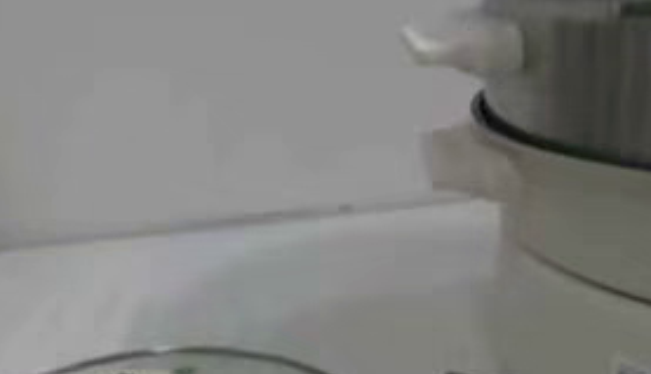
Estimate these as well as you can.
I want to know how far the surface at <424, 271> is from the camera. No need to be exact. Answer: approximately 58 centimetres
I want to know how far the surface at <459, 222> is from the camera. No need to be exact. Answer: approximately 67 centimetres
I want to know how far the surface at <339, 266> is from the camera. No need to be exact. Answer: approximately 60 centimetres
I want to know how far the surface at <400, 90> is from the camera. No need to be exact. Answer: approximately 68 centimetres
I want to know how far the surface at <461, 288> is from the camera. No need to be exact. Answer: approximately 55 centimetres
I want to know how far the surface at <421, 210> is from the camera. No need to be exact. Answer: approximately 70 centimetres
